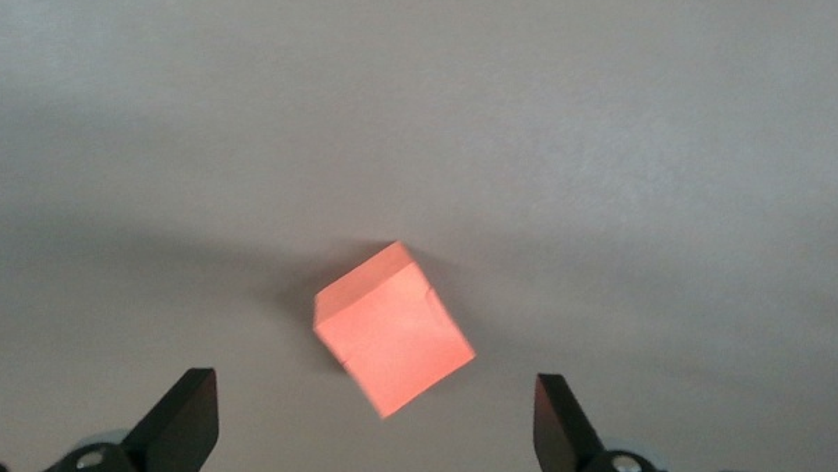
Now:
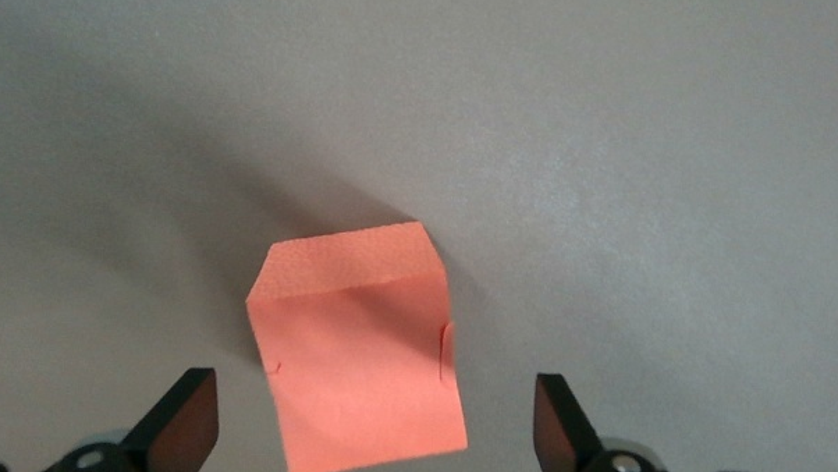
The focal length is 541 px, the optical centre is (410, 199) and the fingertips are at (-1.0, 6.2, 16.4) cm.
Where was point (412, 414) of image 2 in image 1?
[433, 351]
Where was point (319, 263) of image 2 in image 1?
[347, 290]
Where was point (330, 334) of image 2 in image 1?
[366, 327]
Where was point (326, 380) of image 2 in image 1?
[376, 354]
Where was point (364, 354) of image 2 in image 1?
[390, 329]
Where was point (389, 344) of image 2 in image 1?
[401, 317]
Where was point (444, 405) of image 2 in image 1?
[449, 339]
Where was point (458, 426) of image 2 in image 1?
[464, 347]
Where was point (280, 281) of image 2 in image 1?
[328, 311]
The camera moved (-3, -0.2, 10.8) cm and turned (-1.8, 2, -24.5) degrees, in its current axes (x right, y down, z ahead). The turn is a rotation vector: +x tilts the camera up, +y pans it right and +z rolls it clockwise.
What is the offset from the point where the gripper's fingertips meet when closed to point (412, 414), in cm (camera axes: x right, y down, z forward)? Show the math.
Same point in image 1: (433, 351)
Lens distortion: small
Without the rotation = (433, 351) rotated by (1.8, -2, 24.5) degrees = (353, 325)
Disparity in y = 325 - 414 = -89 px
Pixels from centre = 325 - 199 = 126 px
Depth = (focal length · move down - pixels from centre · move ahead) / disparity = (541 · (-0.2) - 126 · 10.8) / (-89) = (-108.2 - 1360.8) / (-89) = -1469 / (-89) = 16.5 cm
Right of the camera = (x - centre x) · depth / focal length = (412 - 410) · 16.5 / 541 = 0.1 cm
Down from the camera = (y - centre y) · depth / focal length = (414 - 199) · 16.5 / 541 = 6.6 cm
From the fingertips = (right, down, depth) - fingertips = (0.1, 6.6, 16.5) - (-1.0, 6.2, 16.4) = (1.1, 0.4, 0.1) cm
Between the fingers? yes
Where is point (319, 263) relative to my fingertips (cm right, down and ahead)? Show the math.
Same point in image 1: (347, 290)
Lens distortion: small, but the shift is too small to rely on once the turn is undone
Depth by eye ≈ 18.1 cm
Right of the camera = (x - centre x) · depth / focal length = (319 - 410) · 18.1 / 541 = -3.0 cm
Down from the camera = (y - centre y) · depth / focal length = (263 - 199) · 18.1 / 541 = 2.1 cm
From the fingertips = (right, down, depth) - fingertips = (-3.0, 2.1, 18.1) - (-1.0, 6.2, 16.4) = (-2.0, -4.1, 1.7) cm
Between the fingers? no
